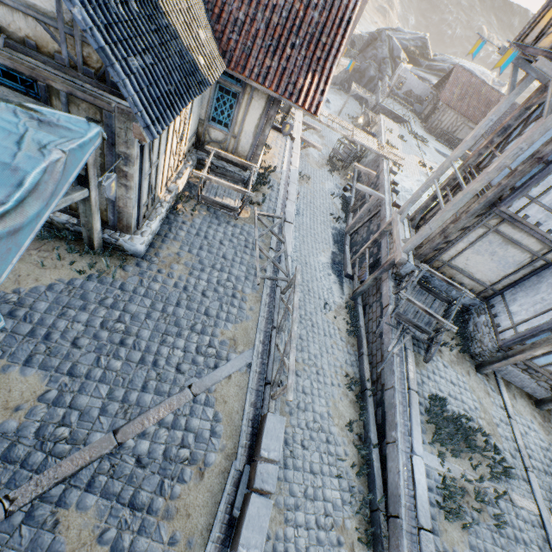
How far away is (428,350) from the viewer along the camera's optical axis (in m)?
9.12

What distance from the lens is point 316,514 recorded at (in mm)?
6113

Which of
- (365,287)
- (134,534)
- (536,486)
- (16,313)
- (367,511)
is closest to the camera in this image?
(134,534)

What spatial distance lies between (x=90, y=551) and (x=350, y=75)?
5266 centimetres

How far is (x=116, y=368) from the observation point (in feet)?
17.6

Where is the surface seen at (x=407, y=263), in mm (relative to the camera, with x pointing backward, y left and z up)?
(-10383, -4948, 470)

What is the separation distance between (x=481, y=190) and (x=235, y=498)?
10.8 metres

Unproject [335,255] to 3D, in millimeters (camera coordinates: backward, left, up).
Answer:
(-15547, -3328, 1142)

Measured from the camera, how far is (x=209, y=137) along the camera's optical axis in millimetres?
9906

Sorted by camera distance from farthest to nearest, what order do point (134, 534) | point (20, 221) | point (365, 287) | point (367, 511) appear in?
point (365, 287), point (367, 511), point (134, 534), point (20, 221)

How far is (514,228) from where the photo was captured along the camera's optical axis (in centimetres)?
867

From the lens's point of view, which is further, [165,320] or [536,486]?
[536,486]

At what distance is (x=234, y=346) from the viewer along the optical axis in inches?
260

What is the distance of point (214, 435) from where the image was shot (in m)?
5.35

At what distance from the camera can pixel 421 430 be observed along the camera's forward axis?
730 cm

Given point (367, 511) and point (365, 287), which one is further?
point (365, 287)

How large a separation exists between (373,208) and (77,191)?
1529 cm

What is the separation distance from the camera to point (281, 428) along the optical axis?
17.7 feet

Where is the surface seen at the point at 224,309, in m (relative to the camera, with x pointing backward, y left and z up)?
(-7.11, 1.32, -0.86)

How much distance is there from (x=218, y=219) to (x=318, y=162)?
54.7 feet

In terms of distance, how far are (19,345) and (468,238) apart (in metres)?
12.2

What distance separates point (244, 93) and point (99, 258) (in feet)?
21.8

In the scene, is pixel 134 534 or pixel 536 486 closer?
pixel 134 534
